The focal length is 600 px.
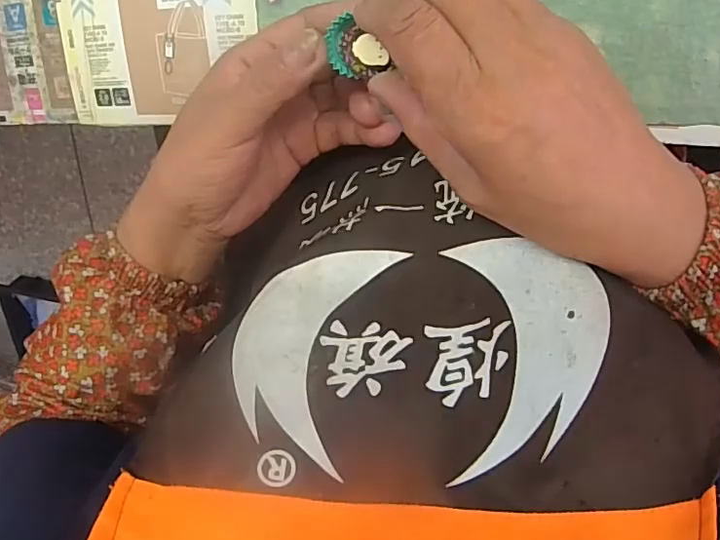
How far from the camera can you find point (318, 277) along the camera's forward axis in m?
0.280

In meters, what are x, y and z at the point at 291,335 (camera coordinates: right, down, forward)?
(-0.029, 0.028, 0.258)

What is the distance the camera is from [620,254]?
8.88 inches

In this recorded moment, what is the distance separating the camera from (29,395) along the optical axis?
1.150ft

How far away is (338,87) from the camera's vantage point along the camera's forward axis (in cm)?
31.2

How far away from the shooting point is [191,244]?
31.4 centimetres

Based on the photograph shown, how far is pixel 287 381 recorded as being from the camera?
9.60 inches

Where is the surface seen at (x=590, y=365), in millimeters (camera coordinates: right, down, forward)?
(90, 39, 220)

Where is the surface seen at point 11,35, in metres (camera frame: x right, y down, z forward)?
(-0.244, -0.161, 0.348)

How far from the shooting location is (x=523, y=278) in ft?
0.811

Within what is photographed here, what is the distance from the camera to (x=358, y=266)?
0.278m

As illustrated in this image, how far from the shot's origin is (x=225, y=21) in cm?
32.2

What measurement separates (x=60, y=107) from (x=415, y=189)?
0.860 feet
